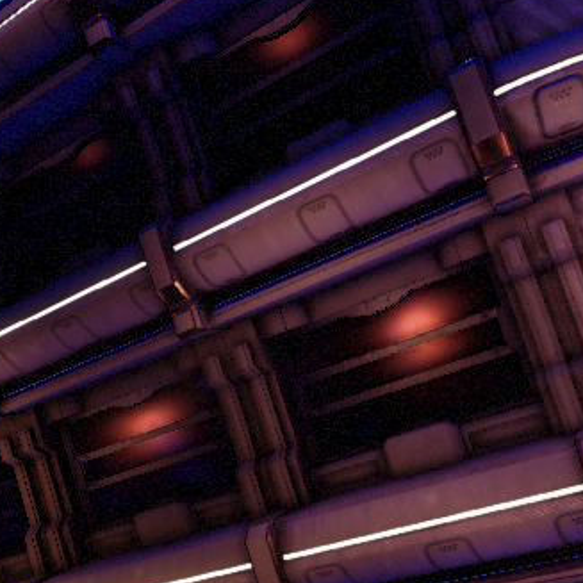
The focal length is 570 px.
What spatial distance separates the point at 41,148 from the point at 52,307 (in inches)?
137

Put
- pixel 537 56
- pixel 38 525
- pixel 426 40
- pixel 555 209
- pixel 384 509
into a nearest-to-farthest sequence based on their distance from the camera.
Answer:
pixel 537 56
pixel 555 209
pixel 384 509
pixel 426 40
pixel 38 525

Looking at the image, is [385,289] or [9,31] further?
[9,31]

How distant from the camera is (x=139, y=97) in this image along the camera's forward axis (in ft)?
33.7

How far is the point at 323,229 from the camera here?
7.85 meters

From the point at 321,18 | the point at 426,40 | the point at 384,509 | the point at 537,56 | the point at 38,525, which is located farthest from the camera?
the point at 38,525

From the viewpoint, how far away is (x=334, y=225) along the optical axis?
7779mm

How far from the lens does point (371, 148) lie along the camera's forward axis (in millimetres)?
7320

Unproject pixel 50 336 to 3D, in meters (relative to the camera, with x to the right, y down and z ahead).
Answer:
(-3.77, 0.76, 10.20)

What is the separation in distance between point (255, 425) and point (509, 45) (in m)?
6.68

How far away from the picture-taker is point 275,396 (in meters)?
9.14

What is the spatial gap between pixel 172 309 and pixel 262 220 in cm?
206

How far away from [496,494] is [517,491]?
0.27m

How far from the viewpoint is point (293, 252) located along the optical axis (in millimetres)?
8215

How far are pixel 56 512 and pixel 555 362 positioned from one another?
939 centimetres

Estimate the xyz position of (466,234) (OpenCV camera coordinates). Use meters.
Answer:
(2.43, -0.78, 7.59)

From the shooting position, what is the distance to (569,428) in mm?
6636

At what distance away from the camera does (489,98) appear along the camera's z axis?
645 cm

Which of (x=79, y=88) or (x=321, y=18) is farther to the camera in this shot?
(x=79, y=88)

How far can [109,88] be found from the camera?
10820mm

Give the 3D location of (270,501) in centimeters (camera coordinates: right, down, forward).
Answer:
(-27, 330, 900)

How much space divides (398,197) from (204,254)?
297 cm

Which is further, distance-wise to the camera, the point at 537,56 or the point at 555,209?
the point at 555,209
